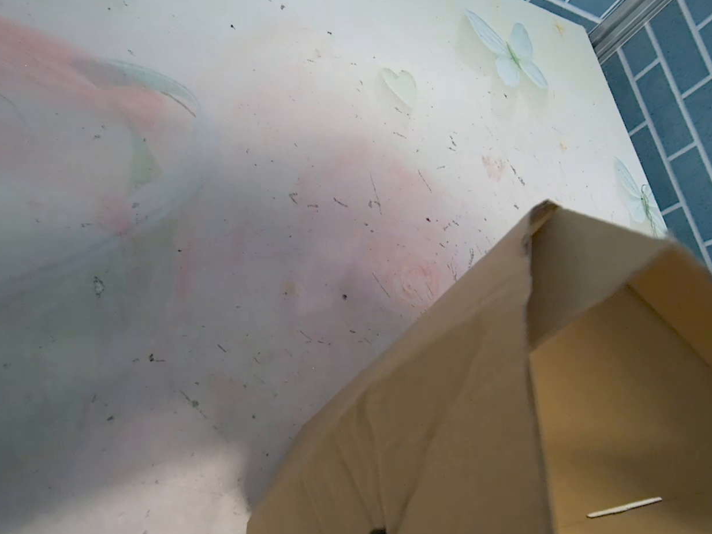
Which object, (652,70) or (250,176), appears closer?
(250,176)

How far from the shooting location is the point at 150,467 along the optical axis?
16.4 centimetres

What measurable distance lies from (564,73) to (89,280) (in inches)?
21.12

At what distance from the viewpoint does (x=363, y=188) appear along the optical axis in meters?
0.275

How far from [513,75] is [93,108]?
0.383 meters

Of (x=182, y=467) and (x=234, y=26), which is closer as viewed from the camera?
(x=182, y=467)

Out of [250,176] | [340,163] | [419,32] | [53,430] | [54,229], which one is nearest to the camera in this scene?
[53,430]

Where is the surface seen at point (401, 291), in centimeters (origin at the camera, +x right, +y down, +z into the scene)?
(3.1, 1.7, 25.6)

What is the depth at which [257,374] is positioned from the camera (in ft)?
0.646

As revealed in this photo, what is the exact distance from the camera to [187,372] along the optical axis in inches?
7.27

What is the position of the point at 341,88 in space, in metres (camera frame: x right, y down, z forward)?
(-0.009, -0.117, 0.300)

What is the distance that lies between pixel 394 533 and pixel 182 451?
13.5 cm

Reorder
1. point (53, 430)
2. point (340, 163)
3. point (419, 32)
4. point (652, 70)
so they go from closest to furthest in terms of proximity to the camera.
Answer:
point (53, 430) < point (340, 163) < point (419, 32) < point (652, 70)

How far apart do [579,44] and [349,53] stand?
405 mm

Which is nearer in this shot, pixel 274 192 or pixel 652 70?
pixel 274 192

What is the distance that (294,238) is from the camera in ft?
0.775

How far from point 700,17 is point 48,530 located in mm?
786

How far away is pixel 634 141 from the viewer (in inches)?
23.15

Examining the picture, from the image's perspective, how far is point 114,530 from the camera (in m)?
0.151

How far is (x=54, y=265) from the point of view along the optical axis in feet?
0.594

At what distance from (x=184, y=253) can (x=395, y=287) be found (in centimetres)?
12.3

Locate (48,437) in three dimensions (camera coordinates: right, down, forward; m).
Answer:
(-0.118, 0.062, 0.156)

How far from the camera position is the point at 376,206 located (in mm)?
274
